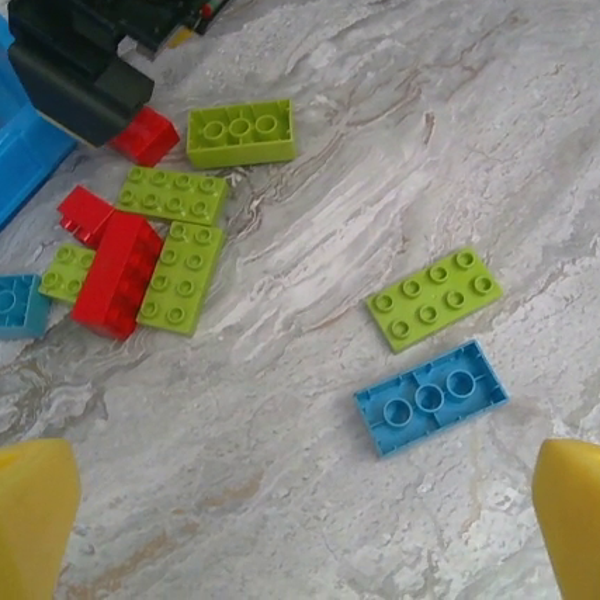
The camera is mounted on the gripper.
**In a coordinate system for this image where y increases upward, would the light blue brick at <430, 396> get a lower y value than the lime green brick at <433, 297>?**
yes

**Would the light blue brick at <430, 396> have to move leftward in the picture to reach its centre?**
yes

